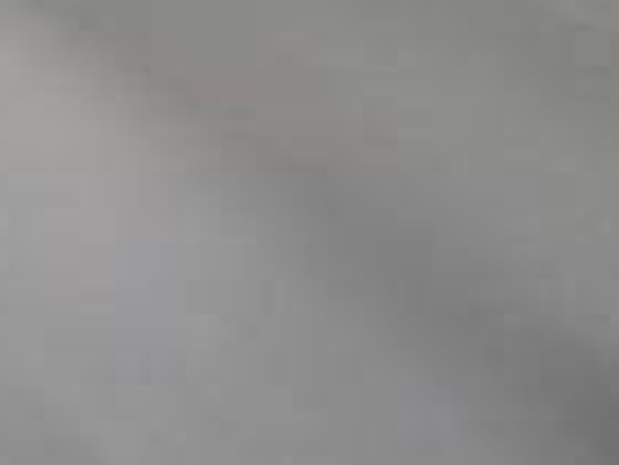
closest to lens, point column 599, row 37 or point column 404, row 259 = point column 404, row 259
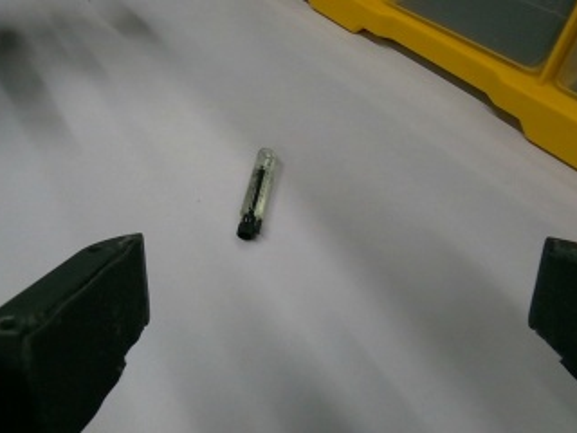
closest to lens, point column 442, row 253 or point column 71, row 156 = point column 442, row 253
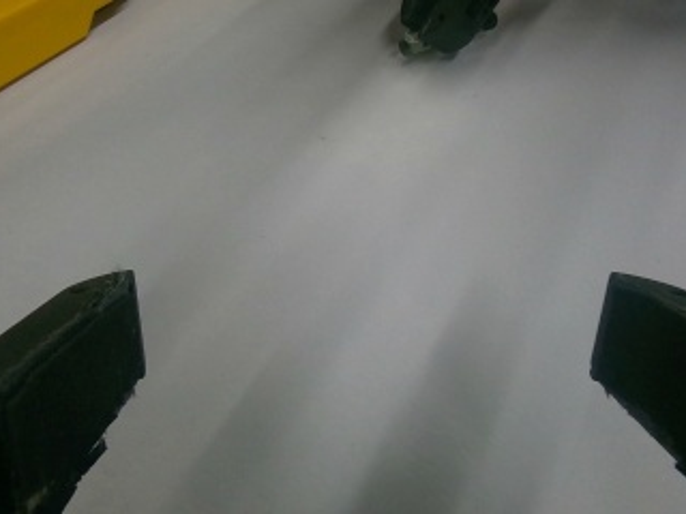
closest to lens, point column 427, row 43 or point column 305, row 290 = point column 305, row 290
